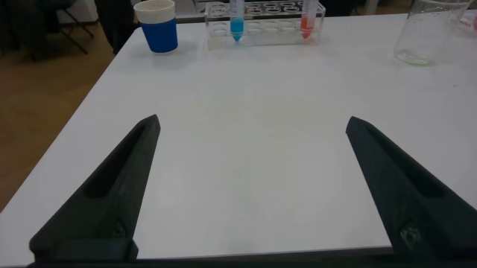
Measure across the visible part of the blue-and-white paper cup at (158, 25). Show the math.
Real size ≈ 6.4 cm
Edges: (141, 27), (175, 25)
Size in the image = √((175 - 141)² + (27 - 25)²) = 34 px
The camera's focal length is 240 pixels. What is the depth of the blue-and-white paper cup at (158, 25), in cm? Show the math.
Distance from the camera = focal length × real size / size in the image = 240 × 6.4 / 34 = 45.2 cm
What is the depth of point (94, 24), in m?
2.755
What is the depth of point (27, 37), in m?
1.925
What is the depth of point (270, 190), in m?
0.259
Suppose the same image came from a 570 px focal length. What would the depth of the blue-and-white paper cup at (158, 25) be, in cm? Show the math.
Distance from the camera = focal length × real size / size in the image = 570 × 6.4 / 34 = 107.3 cm
